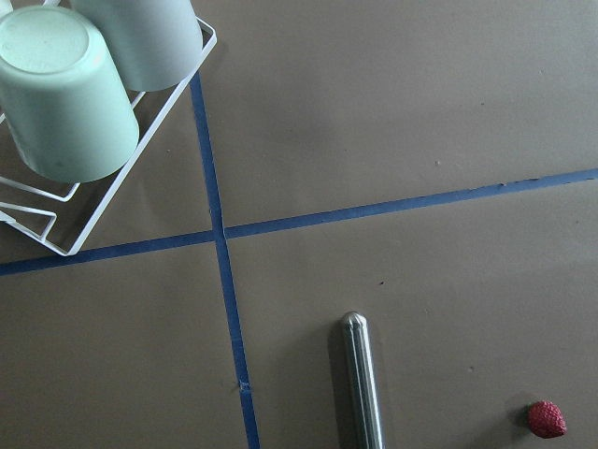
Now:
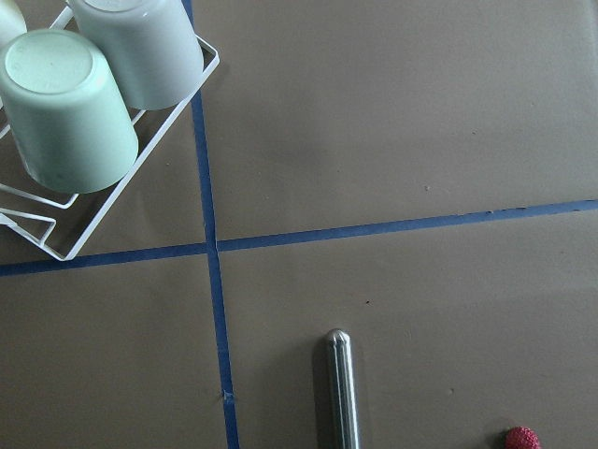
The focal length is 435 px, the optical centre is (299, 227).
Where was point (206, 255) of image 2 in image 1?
[213, 243]
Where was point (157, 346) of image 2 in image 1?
[168, 339]
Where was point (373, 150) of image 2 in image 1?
[380, 126]
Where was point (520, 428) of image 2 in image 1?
[543, 403]
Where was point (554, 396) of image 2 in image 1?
[575, 368]
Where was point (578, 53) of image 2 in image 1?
[586, 17]
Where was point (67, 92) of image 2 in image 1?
[64, 71]
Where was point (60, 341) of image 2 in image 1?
[68, 339]
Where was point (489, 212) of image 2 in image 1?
[501, 185]
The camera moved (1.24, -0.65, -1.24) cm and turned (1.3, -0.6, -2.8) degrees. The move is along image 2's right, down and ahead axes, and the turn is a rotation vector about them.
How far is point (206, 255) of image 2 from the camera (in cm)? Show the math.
Match in image 1: (213, 243)
Lens distortion: small
With the camera's turn undone = (213, 243) rotated by (-1.3, 0.6, 2.8) degrees = (217, 249)
Disparity in x = 217 - 206 = 11 px
Pixels from centre = 217 - 299 = -82 px
Depth = (focal length · move right - pixels from centre · move ahead) / disparity = (435 · 1.24 - (-82) · (-1.24)) / 11 = (539.4 - 101.68) / 11 = 437.72 / 11 = 39.8 cm
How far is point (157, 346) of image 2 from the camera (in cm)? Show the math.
Match in image 1: (168, 339)
Lens distortion: small
With the camera's turn undone = (168, 339) rotated by (-1.3, 0.6, 2.8) degrees = (167, 343)
Disparity in x = 167 - 157 = 10 px
Pixels from centre = 167 - 299 = -132 px
Depth = (focal length · move right - pixels from centre · move ahead) / disparity = (435 · 1.24 - (-132) · (-1.24)) / 10 = (539.4 - 163.68) / 10 = 375.72 / 10 = 37.6 cm
